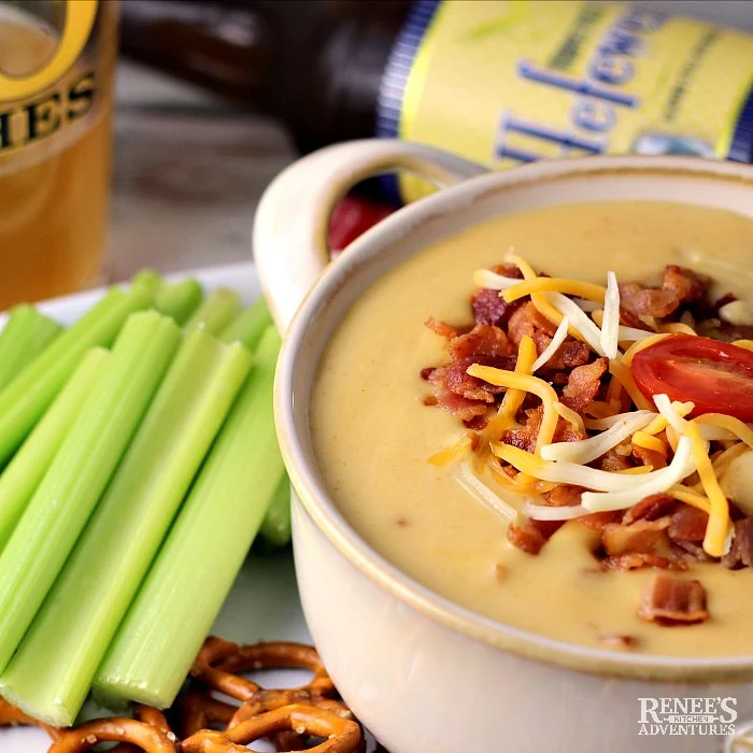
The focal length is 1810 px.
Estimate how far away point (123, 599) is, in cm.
37.3
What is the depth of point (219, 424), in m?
0.405
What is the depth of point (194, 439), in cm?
39.8
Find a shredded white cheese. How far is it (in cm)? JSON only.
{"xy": [597, 441], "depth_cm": 32.9}
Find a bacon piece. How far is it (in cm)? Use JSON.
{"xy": [640, 562], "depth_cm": 31.6}
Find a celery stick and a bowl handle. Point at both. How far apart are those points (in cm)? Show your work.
Celery stick: pixel (198, 550), depth ~ 38.3 cm
Bowl handle: pixel (315, 205), depth ~ 39.8 cm
Gap in the image plane ~ 7.8 cm
Depth gap = 39.8 - 38.3 = 1.5 cm
Total distance = sqrt(gap in the image plane**2 + depth gap**2) = sqrt(7.8**2 + 1.5**2) = 7.9 cm
